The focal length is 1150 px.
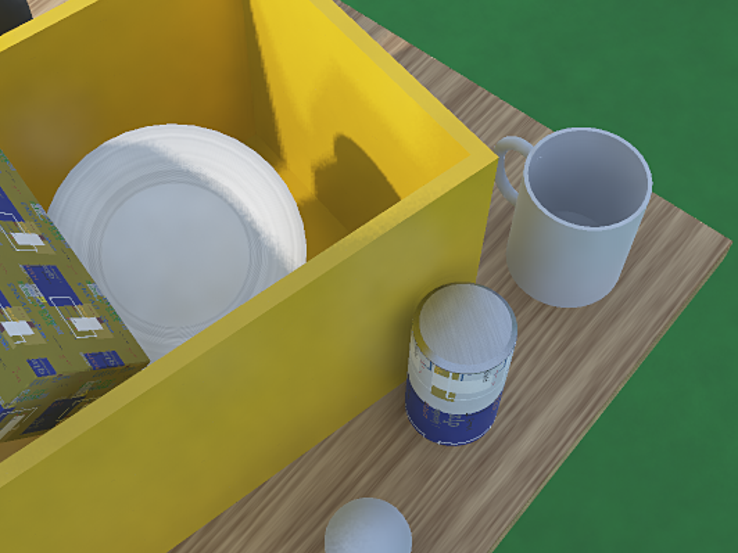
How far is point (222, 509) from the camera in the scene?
2.540ft

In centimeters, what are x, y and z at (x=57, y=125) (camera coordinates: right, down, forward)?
(-21.3, -10.3, 78.0)

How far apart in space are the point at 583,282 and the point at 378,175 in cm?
17.2

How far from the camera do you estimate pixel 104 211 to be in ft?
2.324

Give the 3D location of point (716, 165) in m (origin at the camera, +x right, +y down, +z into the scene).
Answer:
(0.518, -0.165, 1.721)

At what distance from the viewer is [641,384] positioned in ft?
5.020

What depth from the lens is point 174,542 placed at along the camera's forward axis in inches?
29.88

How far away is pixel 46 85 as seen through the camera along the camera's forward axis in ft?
2.447

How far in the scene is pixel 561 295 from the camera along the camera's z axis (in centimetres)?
85.2

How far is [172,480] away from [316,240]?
26.6cm

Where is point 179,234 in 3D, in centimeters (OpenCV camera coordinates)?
(-11.9, -2.6, 71.6)

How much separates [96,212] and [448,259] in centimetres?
22.1

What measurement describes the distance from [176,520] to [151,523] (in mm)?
27

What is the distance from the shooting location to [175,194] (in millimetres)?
720

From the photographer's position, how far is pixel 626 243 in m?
0.811

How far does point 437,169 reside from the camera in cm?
71.0
